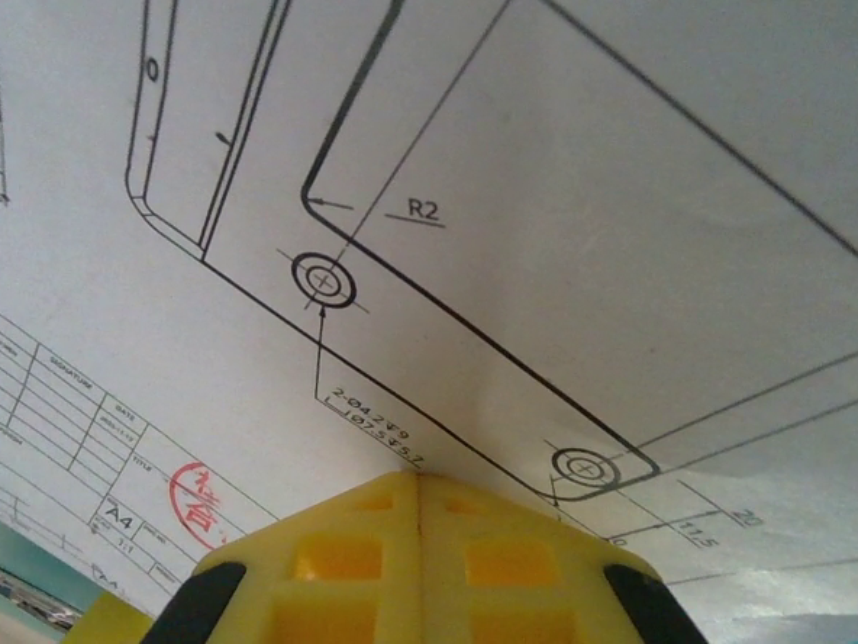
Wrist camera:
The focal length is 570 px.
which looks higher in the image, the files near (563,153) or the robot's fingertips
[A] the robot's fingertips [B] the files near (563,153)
[B] the files near (563,153)
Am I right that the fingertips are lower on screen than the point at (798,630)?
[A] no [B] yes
[A] no
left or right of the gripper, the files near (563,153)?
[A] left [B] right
[B] right
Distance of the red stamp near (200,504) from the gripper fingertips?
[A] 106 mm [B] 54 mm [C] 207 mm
[B] 54 mm
